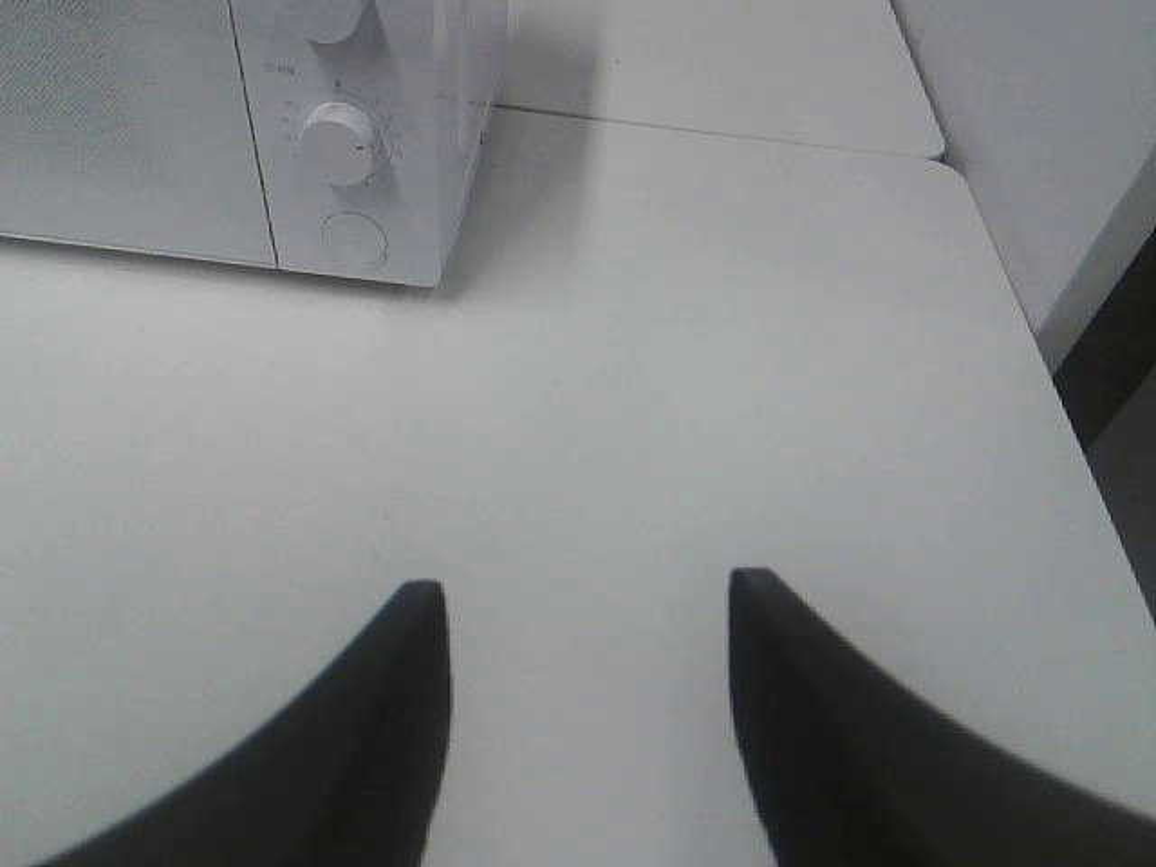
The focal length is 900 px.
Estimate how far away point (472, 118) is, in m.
0.559
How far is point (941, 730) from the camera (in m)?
0.079
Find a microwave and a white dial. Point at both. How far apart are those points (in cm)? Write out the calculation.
Microwave: pixel (266, 134), depth ≈ 44.8 cm
White dial: pixel (344, 149), depth ≈ 43.4 cm
Offset in the image plane ≈ 4.3 cm
Depth offset = 44.8 - 43.4 = 1.4 cm
Straight-line distance = sqrt(offset in the image plane^2 + depth offset^2) = sqrt(4.3^2 + 1.4^2) = 4.5 cm
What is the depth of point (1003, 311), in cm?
57.1
